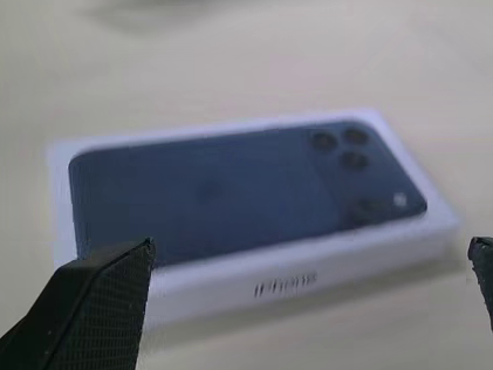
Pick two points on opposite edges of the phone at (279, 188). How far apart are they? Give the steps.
Actual size ~ 15.8 cm
Edges: (72, 215), (406, 172)
Size in the image = sqrt((406 - 72)**2 + (215 - 172)**2) = 337 px
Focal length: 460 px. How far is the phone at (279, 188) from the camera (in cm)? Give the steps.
Distance = focal length * actual size / size in the image = 460 * 15.8 / 337 = 21.6 cm
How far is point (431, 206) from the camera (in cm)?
21.9
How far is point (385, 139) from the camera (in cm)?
25.0
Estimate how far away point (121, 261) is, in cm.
8.2
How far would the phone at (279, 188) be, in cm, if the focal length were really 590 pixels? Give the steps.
Distance = focal length * actual size / size in the image = 590 * 15.8 / 337 = 27.7 cm
